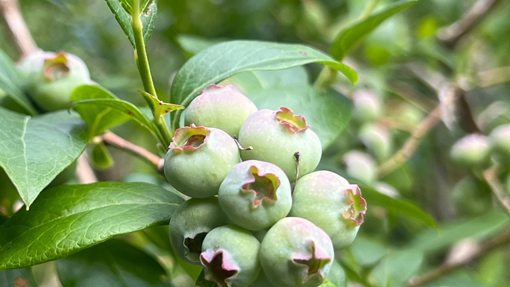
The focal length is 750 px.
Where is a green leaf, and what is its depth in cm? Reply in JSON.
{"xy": [76, 221], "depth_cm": 11.6}
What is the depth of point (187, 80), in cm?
13.0
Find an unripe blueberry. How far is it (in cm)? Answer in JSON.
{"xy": [280, 141], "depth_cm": 11.0}
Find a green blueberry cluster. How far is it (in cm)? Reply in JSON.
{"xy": [257, 197], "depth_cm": 10.4}
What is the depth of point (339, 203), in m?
0.11
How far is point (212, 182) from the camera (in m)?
0.11
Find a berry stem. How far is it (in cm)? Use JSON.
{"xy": [146, 67], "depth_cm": 12.3}
